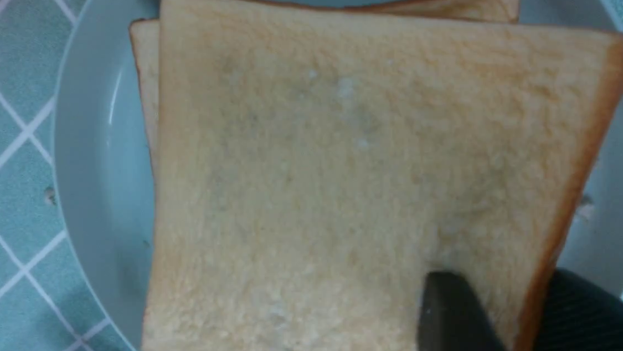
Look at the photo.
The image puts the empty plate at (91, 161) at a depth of 184 mm.
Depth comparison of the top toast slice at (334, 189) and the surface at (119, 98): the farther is the surface at (119, 98).
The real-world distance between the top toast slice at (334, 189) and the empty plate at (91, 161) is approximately 110 mm.
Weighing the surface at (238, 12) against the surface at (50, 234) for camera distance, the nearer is the surface at (238, 12).
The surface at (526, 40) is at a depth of 103 mm.
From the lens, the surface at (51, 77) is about 197 mm away.
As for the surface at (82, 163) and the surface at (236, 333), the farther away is the surface at (82, 163).
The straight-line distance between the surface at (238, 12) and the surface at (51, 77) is 113 mm.
